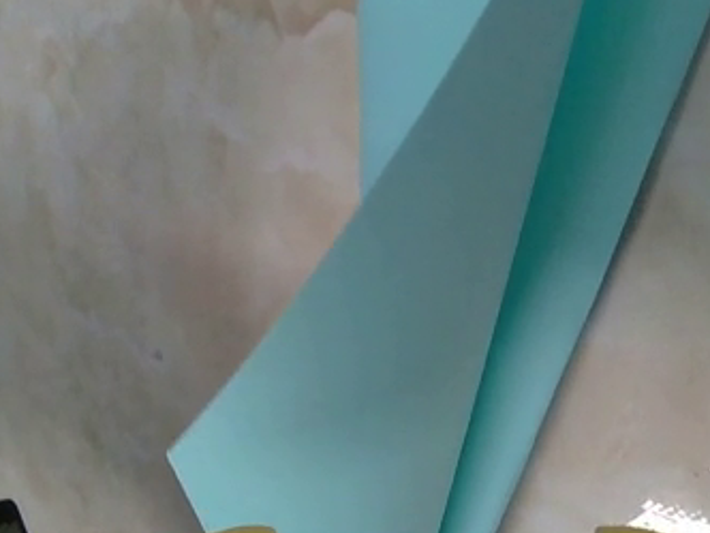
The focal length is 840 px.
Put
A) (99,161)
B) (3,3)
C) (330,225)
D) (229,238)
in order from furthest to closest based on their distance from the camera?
(3,3), (99,161), (229,238), (330,225)

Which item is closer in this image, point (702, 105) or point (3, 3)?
point (702, 105)

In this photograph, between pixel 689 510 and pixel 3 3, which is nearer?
pixel 689 510

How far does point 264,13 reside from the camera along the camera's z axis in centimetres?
19.5

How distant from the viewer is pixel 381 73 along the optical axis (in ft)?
0.547

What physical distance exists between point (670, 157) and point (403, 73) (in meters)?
0.060

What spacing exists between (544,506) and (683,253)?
0.053 metres

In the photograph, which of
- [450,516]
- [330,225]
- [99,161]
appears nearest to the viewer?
[450,516]

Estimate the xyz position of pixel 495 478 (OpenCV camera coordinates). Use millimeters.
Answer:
(26, 39, 153)

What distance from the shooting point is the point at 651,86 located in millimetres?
121

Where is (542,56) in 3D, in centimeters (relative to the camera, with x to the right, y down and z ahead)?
(2.4, -2.7, 10.6)

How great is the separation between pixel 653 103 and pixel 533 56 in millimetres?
27

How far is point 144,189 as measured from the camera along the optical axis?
0.823 ft

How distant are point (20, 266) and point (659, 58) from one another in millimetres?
279

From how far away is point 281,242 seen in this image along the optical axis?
0.657ft

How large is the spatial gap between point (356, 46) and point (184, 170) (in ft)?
0.252

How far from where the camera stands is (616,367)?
5.21 inches

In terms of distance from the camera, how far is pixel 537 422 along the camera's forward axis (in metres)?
0.145

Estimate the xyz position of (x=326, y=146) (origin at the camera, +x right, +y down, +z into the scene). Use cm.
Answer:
(-0.6, -2.6, 18.4)

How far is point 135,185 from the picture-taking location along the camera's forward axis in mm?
254

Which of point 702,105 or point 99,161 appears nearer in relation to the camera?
point 702,105

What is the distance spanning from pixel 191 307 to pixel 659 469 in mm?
143

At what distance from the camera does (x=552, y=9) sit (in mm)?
104
